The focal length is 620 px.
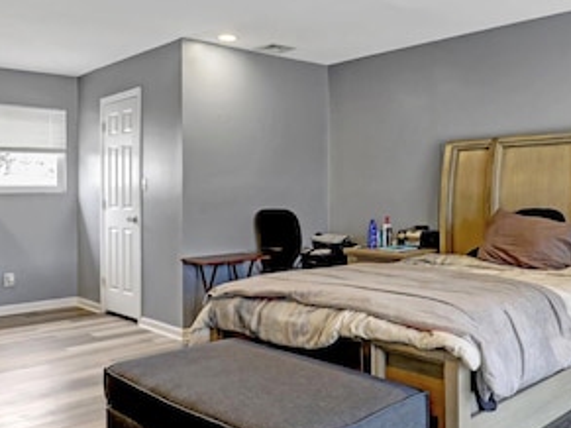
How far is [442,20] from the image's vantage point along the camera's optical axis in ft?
14.9

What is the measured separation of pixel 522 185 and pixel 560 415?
2021mm

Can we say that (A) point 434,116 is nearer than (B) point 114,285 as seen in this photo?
Yes

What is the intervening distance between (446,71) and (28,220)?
444cm

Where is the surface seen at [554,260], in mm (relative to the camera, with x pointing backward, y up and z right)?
(-3574, -281, 1642)

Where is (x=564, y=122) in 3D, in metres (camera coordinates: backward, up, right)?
(-4.24, 0.65, 2.00)

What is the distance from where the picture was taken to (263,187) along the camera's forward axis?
568cm

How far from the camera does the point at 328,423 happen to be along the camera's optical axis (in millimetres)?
1891

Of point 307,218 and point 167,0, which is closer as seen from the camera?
point 167,0

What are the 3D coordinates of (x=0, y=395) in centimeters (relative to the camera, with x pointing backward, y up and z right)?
(-383, -108, -166)

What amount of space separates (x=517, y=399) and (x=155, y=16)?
3.54 metres

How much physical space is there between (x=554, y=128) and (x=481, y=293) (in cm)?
221

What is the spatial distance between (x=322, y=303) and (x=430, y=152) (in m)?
2.83

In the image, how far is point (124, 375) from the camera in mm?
2537

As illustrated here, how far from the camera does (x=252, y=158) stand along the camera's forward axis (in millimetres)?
5603

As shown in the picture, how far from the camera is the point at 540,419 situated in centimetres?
257

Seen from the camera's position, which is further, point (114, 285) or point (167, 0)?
point (114, 285)

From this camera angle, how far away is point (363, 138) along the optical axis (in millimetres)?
5791

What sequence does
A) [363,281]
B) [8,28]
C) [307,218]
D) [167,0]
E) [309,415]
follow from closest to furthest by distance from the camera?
[309,415] → [363,281] → [167,0] → [8,28] → [307,218]

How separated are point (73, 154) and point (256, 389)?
5.33m

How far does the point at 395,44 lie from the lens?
528 centimetres

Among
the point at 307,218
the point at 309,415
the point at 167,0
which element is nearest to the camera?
the point at 309,415

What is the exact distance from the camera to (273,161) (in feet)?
18.9
